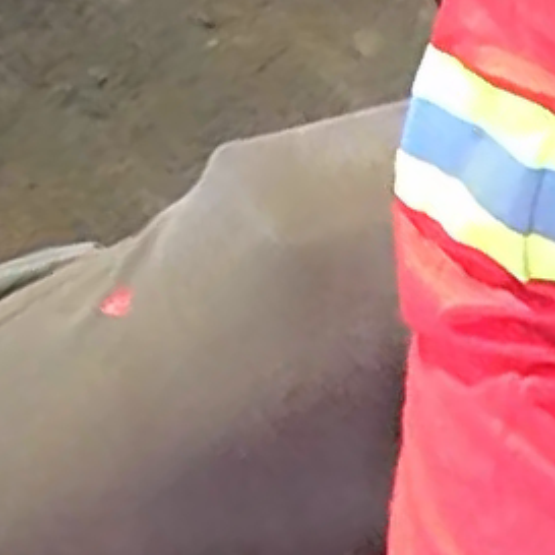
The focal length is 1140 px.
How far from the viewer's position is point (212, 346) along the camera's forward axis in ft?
1.328

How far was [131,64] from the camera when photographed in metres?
0.985

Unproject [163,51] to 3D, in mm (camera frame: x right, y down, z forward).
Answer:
(-100, -198, 989)

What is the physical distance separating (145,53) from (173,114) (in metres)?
0.076

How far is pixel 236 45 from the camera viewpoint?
98.6cm

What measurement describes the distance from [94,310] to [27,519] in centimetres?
7.7

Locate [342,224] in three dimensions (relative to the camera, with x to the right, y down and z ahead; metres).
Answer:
(0.024, -0.020, 0.426)

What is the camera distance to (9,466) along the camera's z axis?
0.403 m

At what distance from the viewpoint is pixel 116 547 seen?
39.8cm

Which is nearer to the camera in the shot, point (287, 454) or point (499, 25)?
point (499, 25)

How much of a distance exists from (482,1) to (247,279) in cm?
14.5

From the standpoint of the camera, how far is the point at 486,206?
0.321 m

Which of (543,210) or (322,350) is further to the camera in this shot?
(322,350)

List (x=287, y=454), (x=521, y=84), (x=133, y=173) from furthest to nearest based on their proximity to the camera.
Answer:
(x=133, y=173)
(x=287, y=454)
(x=521, y=84)

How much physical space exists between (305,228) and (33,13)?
680 millimetres

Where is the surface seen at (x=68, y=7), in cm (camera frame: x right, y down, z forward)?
(-19.3, -24.8, 103.3)

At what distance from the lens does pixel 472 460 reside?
32.4 centimetres

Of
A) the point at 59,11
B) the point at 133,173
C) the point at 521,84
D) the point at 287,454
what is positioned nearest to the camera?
the point at 521,84

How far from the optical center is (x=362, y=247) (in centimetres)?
42.2

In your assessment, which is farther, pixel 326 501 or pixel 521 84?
pixel 326 501

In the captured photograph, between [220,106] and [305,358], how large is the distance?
0.573 meters

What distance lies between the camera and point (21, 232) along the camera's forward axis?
2.966 ft

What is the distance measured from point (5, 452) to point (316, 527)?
4.38 inches
